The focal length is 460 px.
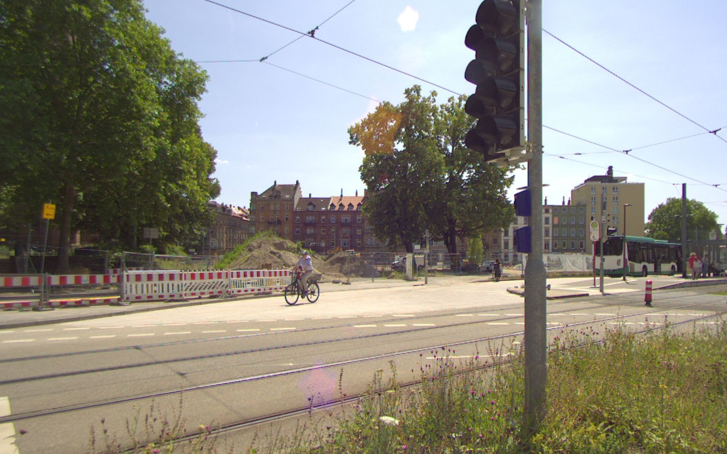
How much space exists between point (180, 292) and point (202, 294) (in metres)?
2.80

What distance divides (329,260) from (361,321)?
32.8 m

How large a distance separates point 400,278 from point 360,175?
2777cm

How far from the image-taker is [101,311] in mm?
12611

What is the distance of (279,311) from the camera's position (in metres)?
12.6

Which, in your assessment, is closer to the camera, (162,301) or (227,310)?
(227,310)

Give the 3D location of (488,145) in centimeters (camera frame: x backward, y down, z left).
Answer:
(-354, -59, -95)

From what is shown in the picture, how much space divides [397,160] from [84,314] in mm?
43337

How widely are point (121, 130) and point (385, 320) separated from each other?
2168cm

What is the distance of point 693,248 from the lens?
36.5m

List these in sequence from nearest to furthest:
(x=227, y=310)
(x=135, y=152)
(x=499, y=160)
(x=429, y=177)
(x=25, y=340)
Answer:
(x=499, y=160) → (x=25, y=340) → (x=227, y=310) → (x=135, y=152) → (x=429, y=177)

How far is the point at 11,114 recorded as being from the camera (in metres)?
23.5

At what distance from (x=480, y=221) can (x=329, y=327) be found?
47867 mm

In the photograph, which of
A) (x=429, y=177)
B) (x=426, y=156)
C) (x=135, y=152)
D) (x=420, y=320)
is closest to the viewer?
(x=420, y=320)

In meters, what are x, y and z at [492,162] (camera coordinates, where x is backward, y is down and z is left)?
(-3.81, -0.51, -1.06)

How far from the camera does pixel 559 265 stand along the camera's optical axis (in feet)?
137

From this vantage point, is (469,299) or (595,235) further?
(595,235)

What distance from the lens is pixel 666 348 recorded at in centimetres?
650

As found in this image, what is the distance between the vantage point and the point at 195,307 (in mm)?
14368

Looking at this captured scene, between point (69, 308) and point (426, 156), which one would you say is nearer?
point (69, 308)

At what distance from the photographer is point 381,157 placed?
5219 centimetres

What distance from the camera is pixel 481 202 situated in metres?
53.9

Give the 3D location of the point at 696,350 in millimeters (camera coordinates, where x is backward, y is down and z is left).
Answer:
(-6279, 1639, -4598)
